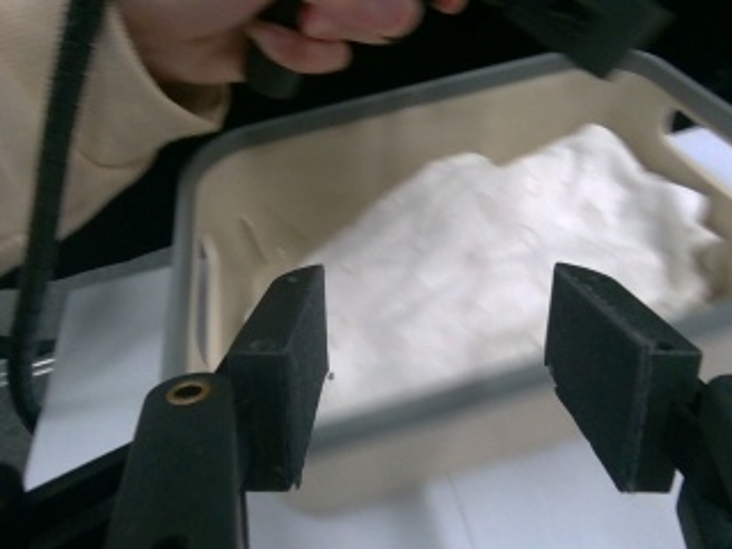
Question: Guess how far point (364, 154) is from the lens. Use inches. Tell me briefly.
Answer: Relative to the camera, point (364, 154) sits at a depth of 11.8 in.

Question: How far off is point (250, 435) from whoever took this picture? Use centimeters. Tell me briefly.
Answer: The distance from the camera to point (250, 435) is 7.3 cm.

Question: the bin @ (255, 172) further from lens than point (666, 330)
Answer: Yes

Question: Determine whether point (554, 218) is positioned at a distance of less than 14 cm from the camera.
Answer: No

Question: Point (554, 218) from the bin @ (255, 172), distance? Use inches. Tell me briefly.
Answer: The actual distance between point (554, 218) and the bin @ (255, 172) is close to 6.9 in.

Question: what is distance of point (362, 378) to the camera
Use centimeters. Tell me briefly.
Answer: The distance between the lens and point (362, 378) is 24.0 cm.

